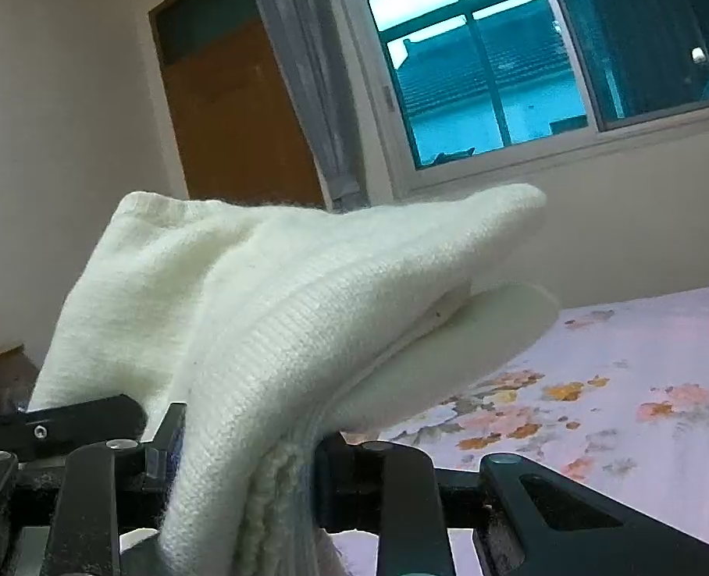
Question: Can you tell me whether the point at x=657, y=394 or the point at x=127, y=109 is closer to the camera?
Answer: Closer: the point at x=657, y=394

Question: depth from camera for the point at x=54, y=90
In m, please. No need to be exact.
Answer: Roughly 2.4 metres.

Question: Please report the distance between the lens and the point at x=102, y=211. In m, please. No need to be exact.
Answer: About 2.6 metres from the camera.

Question: Distance from camera: which is greater, the point at x=399, y=157 or the point at x=562, y=436?
Answer: That would be the point at x=399, y=157.

Question: What's the as-the-crow-flies distance from the point at x=571, y=274 to the point at x=562, y=436? In m, please. No need to be exact.
Answer: I'd say 1.5 metres.

Question: how far is the point at x=102, y=211 from the point at x=127, y=109 in real life
In m, please. No need to be exact.
Answer: I'd say 0.6 metres.

Question: What depth does the camera see the point at x=571, y=274 at? In m, please. No need to be exact.
Answer: That's 2.0 metres.

